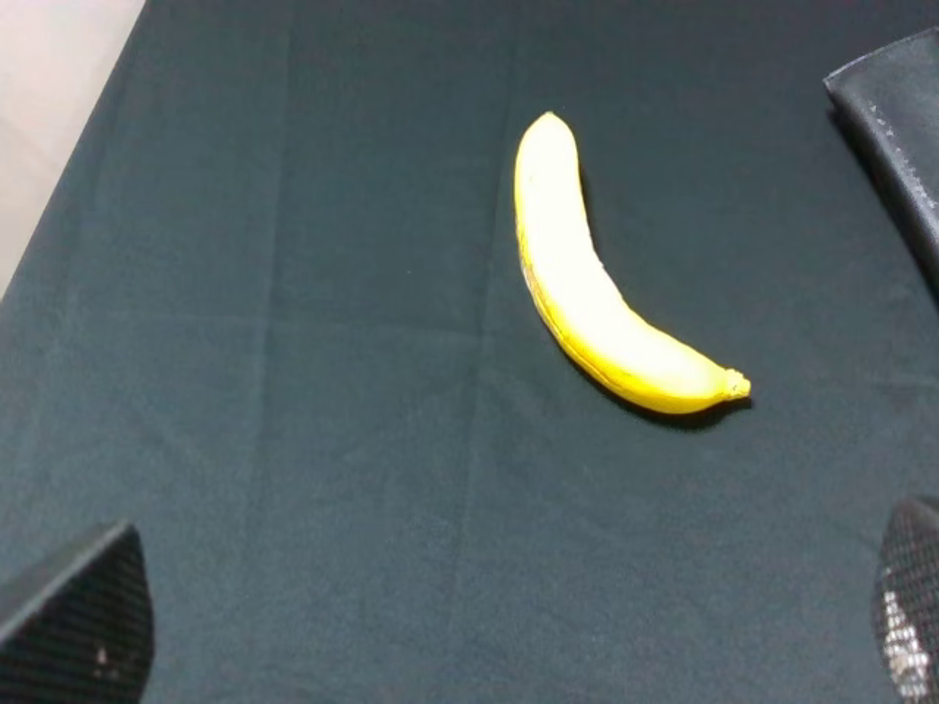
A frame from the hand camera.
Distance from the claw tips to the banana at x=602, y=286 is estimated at 27.9 cm.
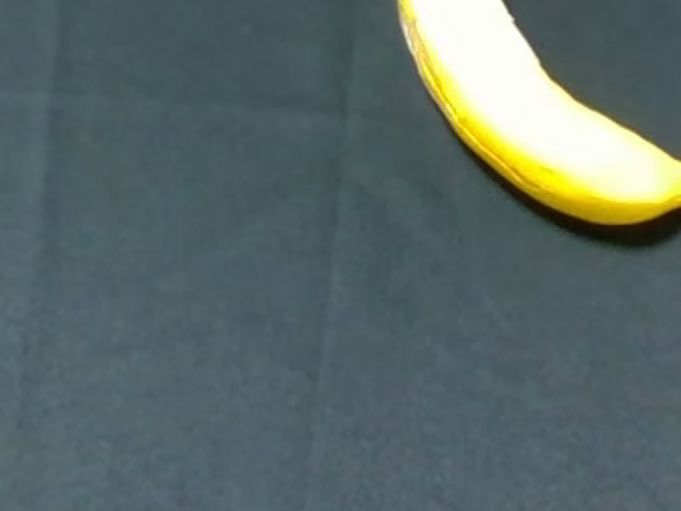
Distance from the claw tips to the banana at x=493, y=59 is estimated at 27.4 cm.
